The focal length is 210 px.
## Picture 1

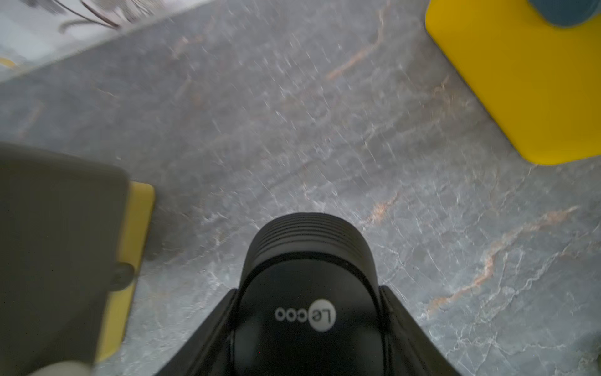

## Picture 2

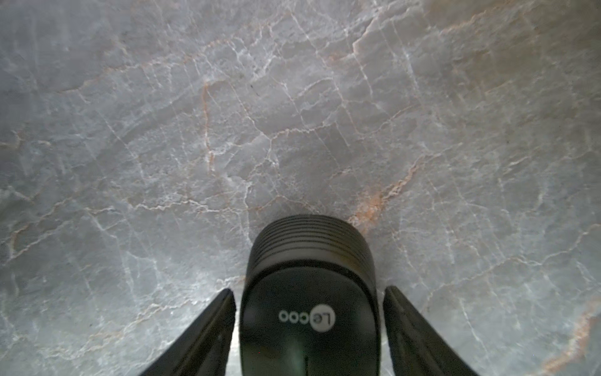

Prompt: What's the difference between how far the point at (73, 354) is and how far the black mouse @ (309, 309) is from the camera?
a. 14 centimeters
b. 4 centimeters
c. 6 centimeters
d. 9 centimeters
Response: b.

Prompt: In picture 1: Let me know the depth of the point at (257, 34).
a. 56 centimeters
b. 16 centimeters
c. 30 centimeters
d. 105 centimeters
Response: c.

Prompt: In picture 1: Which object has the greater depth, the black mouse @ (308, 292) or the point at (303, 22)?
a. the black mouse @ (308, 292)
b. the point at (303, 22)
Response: b.

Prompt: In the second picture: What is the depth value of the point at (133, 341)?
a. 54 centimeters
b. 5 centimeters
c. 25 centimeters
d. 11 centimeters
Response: d.

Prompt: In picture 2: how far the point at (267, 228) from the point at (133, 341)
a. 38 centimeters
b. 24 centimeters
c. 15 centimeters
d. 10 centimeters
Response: d.

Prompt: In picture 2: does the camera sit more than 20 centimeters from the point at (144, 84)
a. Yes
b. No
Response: b.

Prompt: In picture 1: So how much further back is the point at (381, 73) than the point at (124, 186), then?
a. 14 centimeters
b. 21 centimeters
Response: a.

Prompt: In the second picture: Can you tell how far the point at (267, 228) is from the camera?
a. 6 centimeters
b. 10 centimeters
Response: b.

